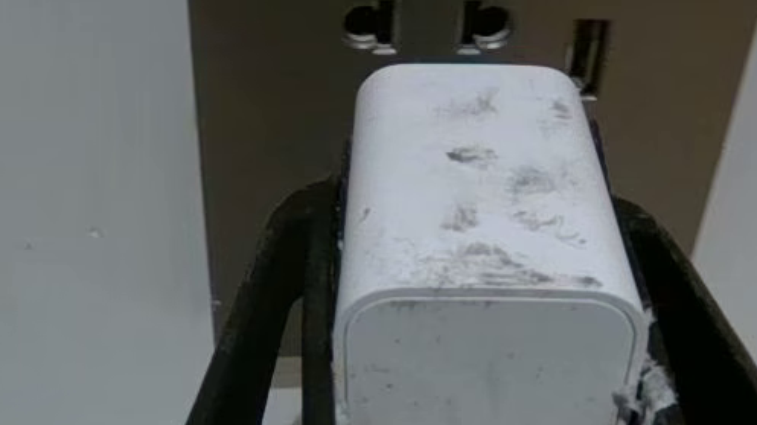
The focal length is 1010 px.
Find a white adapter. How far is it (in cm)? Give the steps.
Position in the image: (489, 305)
Endpoints: (335, 353), (642, 353)
Apparent size = 642 - 335 = 307 px
True size: about 2.9 cm
Depth = focal length * true size / apparent size = 1010 * 2.9 / 307 = 9.5 cm
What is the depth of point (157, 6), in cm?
15.5
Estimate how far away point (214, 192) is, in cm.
16.3
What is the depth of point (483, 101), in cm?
12.1
